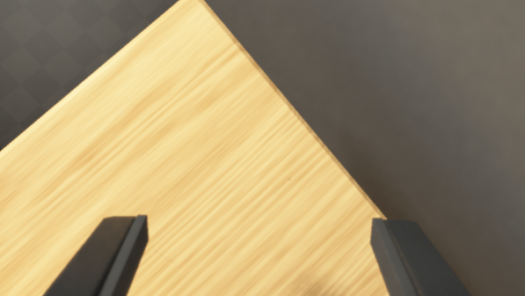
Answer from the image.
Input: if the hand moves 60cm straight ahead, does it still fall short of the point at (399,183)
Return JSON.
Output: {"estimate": false}
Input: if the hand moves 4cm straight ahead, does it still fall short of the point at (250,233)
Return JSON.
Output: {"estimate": true}
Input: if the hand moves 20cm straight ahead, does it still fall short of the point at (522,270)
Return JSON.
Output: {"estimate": false}
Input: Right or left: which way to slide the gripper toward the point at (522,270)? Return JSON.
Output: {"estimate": "right"}
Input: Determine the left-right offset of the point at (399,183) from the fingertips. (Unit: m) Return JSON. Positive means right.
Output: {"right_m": 0.115}
